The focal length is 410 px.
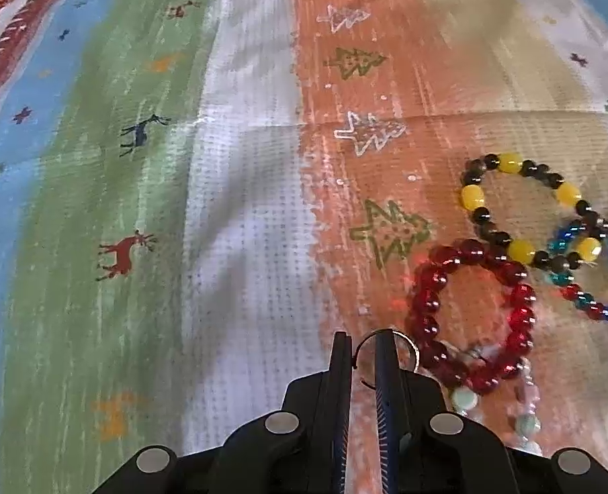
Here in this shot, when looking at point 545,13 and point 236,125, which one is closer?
point 236,125

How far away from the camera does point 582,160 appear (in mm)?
215

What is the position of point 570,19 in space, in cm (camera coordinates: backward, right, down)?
(-28.9, 24.6, -22.1)

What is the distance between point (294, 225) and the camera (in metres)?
0.21

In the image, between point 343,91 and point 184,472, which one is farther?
point 343,91

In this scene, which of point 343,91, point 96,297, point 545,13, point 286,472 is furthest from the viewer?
point 545,13

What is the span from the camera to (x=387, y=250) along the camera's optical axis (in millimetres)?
201

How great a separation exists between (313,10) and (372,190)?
18.7 centimetres

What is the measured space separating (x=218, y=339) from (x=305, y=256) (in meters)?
0.06

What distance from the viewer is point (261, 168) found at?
22.7cm

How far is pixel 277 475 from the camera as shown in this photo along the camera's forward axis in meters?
0.07

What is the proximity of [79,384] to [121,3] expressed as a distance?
1.175 feet

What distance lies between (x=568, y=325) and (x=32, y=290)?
0.955 ft

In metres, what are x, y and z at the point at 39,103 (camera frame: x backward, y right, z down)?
(-0.276, -0.224, -0.116)

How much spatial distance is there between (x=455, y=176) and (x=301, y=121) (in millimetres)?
97

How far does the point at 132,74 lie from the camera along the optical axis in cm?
27.6

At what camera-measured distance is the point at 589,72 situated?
25.3cm

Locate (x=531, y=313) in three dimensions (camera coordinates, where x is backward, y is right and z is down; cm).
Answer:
(-17.0, 10.5, 3.1)

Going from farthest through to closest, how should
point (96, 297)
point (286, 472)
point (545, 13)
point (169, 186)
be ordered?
1. point (545, 13)
2. point (169, 186)
3. point (96, 297)
4. point (286, 472)

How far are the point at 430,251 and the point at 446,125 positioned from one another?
0.09 m

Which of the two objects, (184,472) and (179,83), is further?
(179,83)

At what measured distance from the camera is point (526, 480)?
0.199 ft

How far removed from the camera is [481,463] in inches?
2.43
